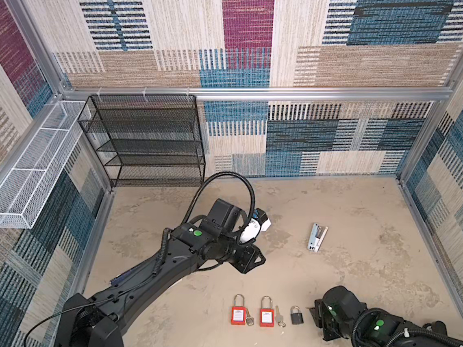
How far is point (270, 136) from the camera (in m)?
1.140
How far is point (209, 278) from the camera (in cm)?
96.1
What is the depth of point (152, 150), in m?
1.173
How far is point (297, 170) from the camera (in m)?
1.267
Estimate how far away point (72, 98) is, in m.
0.948
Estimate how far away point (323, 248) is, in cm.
103.2
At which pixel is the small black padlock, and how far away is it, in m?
(297, 317), 0.882 m
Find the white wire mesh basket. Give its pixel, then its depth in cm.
(19, 202), 71.1 cm
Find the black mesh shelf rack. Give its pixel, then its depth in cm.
(144, 140), 113.2 cm
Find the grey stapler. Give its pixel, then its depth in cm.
(318, 232), 104.7 cm
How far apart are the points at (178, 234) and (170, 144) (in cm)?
65.0
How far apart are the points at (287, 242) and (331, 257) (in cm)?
15.2
